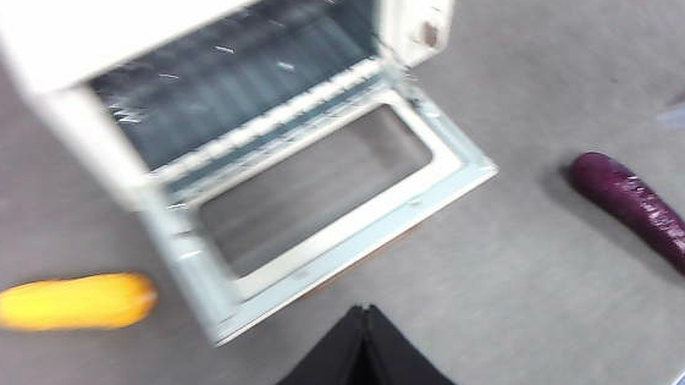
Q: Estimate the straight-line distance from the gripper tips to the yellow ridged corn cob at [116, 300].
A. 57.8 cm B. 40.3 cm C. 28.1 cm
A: B
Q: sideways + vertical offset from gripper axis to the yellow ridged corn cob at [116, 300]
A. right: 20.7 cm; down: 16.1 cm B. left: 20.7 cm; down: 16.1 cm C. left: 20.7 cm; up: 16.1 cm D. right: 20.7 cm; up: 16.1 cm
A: B
